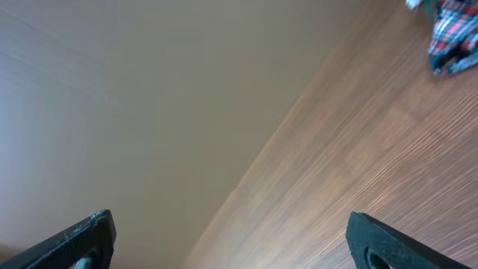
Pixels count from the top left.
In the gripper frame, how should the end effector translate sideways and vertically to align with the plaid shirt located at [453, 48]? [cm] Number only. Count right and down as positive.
+21.7, -4.8
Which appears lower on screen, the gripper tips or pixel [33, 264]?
pixel [33, 264]
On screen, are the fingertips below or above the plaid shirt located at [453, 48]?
below
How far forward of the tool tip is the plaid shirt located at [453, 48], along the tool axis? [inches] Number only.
7.3
